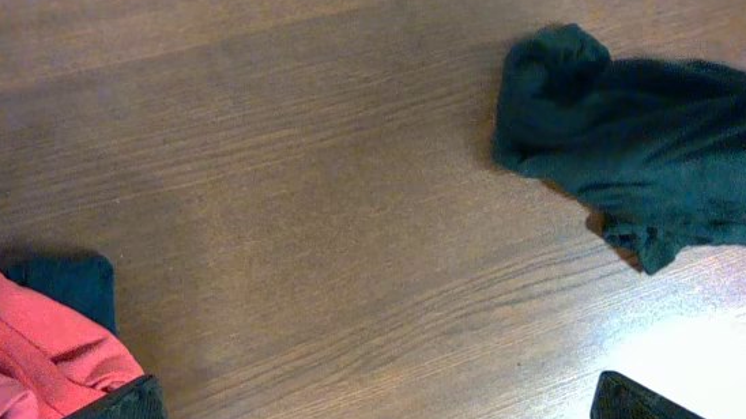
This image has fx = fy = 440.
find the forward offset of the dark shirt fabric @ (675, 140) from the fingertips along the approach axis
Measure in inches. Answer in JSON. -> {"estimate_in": 10.8}
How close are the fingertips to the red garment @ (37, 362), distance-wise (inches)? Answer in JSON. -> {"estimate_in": 9.4}
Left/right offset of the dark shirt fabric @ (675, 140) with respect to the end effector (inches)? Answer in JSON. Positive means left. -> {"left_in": -9.1}
